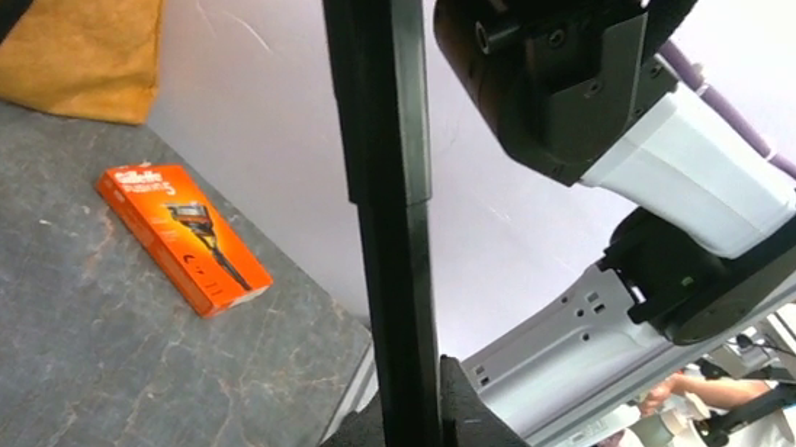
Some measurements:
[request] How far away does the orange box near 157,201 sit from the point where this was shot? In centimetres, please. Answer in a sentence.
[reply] From where the picture was taken, the orange box near 157,201 is about 59.0cm away.
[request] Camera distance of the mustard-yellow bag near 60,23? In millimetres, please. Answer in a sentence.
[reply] From the lens, the mustard-yellow bag near 60,23 is about 530mm away.
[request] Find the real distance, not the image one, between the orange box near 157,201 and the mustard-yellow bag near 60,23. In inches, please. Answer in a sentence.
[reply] The orange box near 157,201 and the mustard-yellow bag near 60,23 sit about 7.1in from each other.
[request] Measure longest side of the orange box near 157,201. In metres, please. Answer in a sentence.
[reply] The physical length of the orange box near 157,201 comes to roughly 0.185m.
